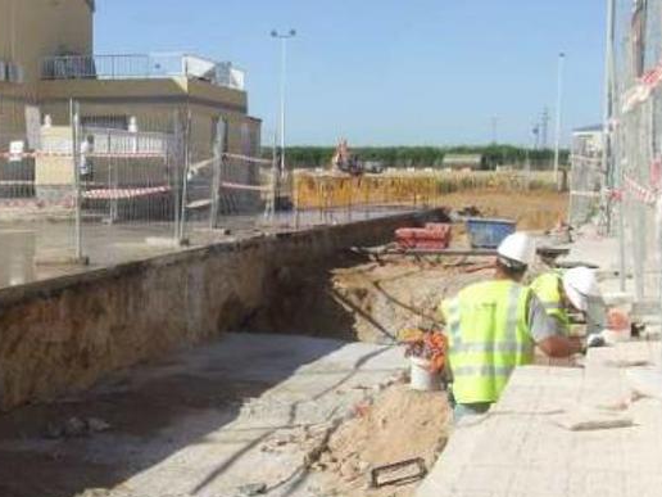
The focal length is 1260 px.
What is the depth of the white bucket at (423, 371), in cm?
1087.5
